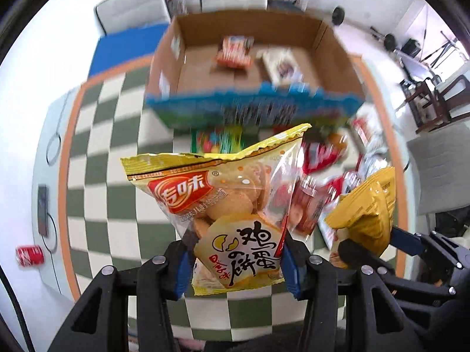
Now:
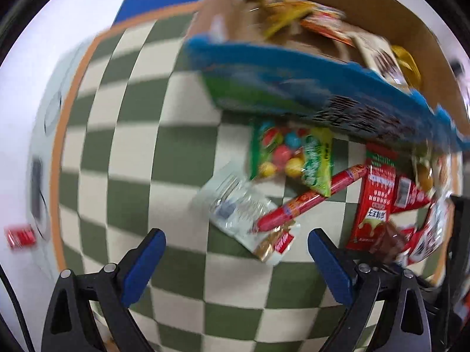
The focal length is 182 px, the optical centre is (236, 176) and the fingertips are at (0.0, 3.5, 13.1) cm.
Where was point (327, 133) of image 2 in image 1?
[237, 129]
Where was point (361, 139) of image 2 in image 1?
[267, 126]
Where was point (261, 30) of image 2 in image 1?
[194, 71]
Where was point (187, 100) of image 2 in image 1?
[153, 127]
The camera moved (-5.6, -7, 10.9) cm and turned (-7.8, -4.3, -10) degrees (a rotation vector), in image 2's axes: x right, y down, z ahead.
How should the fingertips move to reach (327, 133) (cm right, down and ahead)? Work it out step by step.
Same point in image 1: (237, 129)
Lens distortion: too large to triangulate
Depth ≈ 18.1 cm
Right of the camera ≈ 10.3 cm
Down from the camera ≈ -4.8 cm
Offset = (right, down, depth) − fingertips = (10.3, -4.8, 18.1) − (0.0, 3.5, 13.1) = (10.3, -8.3, 5.0) cm
Between the fingers? no
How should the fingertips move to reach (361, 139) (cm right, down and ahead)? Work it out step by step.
Same point in image 1: (267, 126)
Lens distortion: too large to triangulate
Depth ≈ 18.4 cm
Right of the camera ≈ 15.6 cm
Down from the camera ≈ -4.6 cm
Offset = (right, down, depth) − fingertips = (15.6, -4.6, 18.4) − (0.0, 3.5, 13.1) = (15.6, -8.1, 5.3) cm
Between the fingers? no
